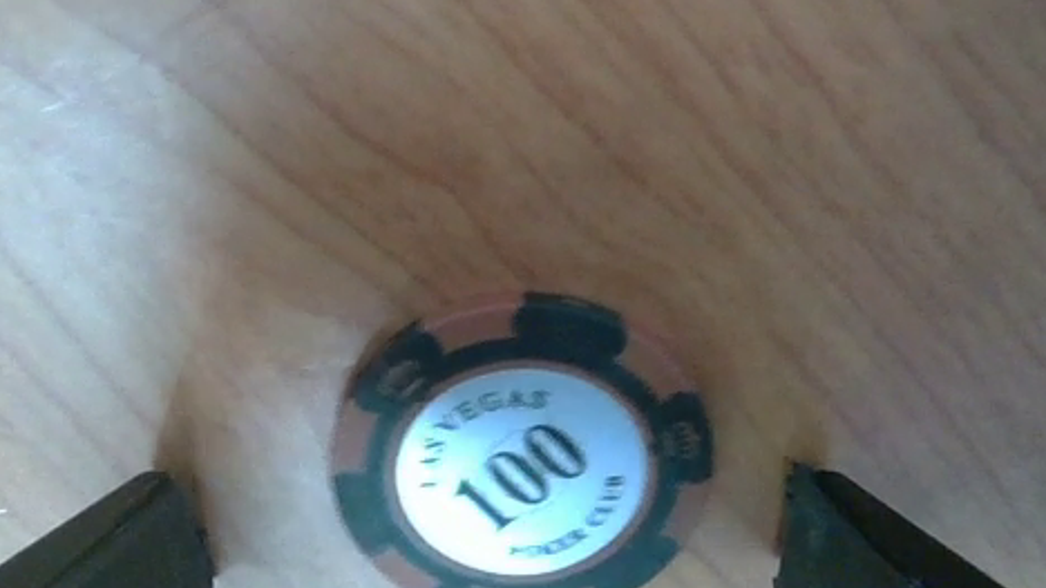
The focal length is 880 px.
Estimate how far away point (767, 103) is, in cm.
8.0
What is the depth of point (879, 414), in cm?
9.1
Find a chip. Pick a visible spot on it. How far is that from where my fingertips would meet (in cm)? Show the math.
Where the fingertips would meet: pixel (489, 514), depth ≈ 9.5 cm
Chip: pixel (526, 441), depth ≈ 9.0 cm
Forward = object depth - fingertip depth = 9.0 - 9.5 = -0.5 cm
Right of the fingertips ≈ 0.4 cm
Down from the fingertips ≈ -0.9 cm
Total distance = sqrt(forward^2 + right^2 + down^2) = sqrt((-0.5)^2 + 0.4^2 + (-0.9)^2) = 1.1 cm
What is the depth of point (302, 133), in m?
0.081
